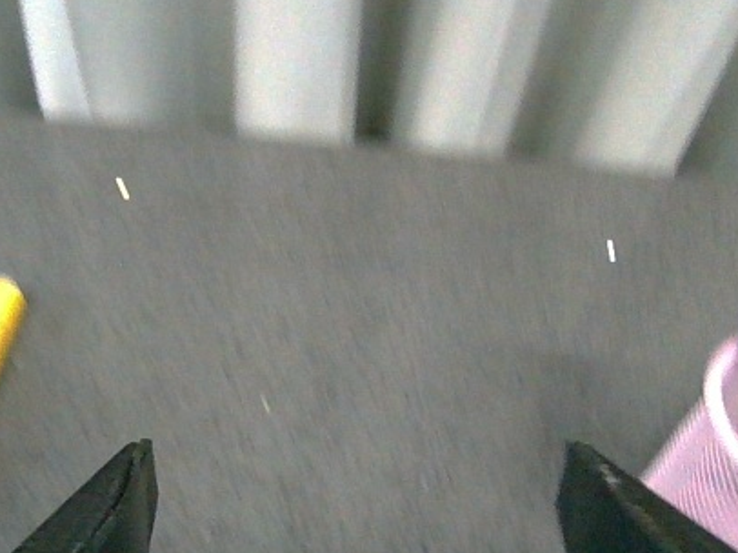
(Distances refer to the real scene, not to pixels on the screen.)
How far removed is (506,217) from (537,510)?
0.252 metres

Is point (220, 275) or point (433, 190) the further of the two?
point (433, 190)

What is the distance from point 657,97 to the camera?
0.530 m

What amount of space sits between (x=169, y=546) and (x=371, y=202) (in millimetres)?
309

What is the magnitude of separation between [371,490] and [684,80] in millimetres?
349

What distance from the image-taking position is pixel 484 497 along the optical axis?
1.227 ft

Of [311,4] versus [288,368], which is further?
[311,4]

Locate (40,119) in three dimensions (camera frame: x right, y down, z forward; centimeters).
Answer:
(-25.2, -12.1, 53.8)

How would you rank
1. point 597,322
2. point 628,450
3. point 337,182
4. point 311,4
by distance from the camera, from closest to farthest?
1. point 628,450
2. point 311,4
3. point 597,322
4. point 337,182

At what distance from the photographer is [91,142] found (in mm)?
534

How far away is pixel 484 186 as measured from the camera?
0.557 m

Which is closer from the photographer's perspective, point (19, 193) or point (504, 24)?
point (504, 24)

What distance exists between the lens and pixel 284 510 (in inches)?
13.68

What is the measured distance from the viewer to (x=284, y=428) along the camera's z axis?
1.286 feet

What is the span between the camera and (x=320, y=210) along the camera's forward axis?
54.6cm

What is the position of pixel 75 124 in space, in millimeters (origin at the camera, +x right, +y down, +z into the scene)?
(-221, -115, 532)

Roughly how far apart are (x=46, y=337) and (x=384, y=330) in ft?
0.700

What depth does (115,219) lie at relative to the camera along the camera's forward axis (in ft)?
1.694

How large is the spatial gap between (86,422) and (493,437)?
0.736ft

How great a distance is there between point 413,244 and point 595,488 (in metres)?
0.447

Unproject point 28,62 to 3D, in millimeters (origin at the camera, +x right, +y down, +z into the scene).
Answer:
(-250, -158, 516)

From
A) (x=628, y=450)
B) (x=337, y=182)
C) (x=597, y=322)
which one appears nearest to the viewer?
(x=628, y=450)

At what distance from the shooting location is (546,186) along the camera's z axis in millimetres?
584
